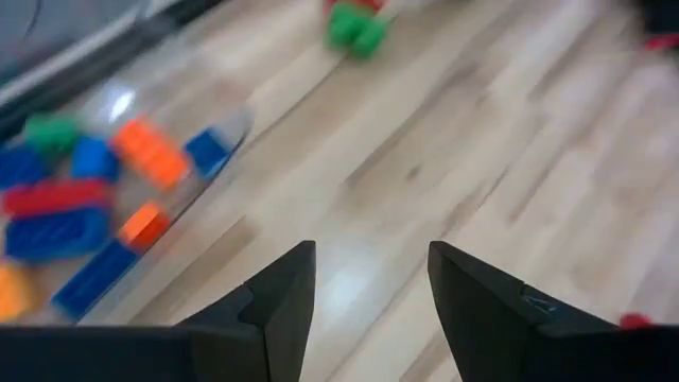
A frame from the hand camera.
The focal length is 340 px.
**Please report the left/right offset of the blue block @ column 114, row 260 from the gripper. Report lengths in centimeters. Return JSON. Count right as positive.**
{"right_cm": -19.5}

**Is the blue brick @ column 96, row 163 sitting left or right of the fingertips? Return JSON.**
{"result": "left"}

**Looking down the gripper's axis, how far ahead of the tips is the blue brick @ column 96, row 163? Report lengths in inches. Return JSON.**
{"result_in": 6.8}

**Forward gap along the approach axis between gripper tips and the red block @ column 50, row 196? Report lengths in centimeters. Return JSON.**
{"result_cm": 15.3}

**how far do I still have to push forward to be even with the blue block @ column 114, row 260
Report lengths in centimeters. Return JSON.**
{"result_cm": 14.2}

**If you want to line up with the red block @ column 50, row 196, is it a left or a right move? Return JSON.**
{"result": "left"}

